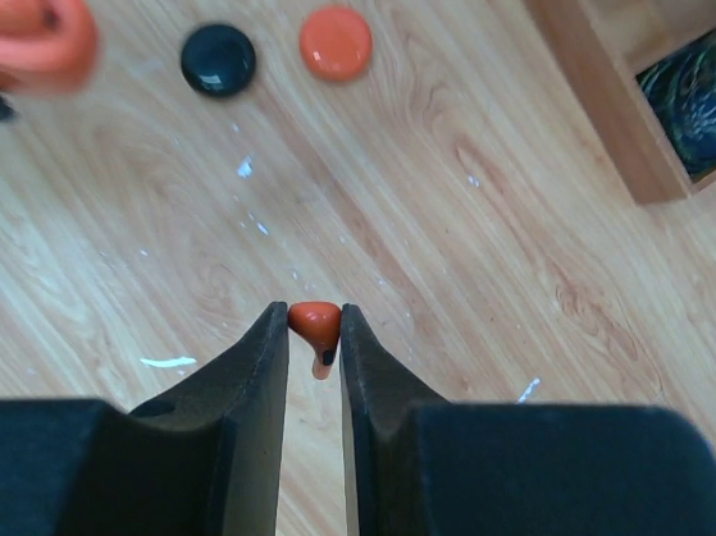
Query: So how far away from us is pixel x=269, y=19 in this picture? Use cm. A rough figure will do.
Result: It's about 33 cm away.
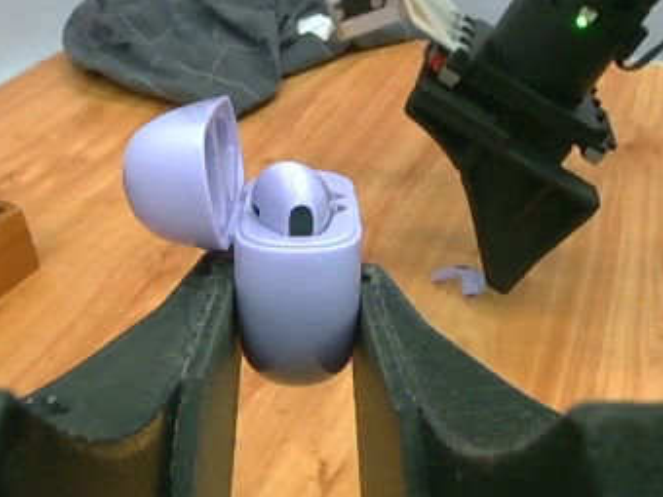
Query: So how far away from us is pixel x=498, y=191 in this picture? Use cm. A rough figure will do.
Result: It's about 37 cm away.
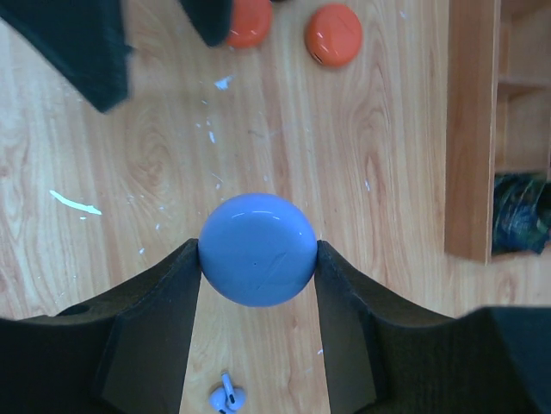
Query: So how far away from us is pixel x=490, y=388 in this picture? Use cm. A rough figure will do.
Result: It's about 4 cm away.
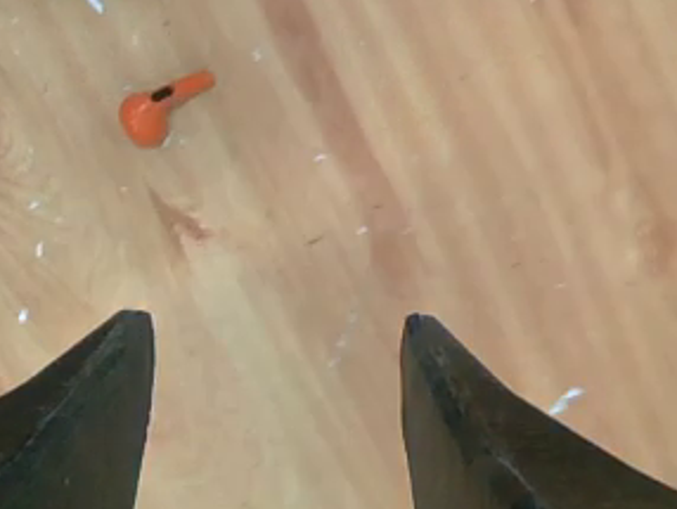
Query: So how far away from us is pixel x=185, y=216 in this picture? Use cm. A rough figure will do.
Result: It's about 30 cm away.
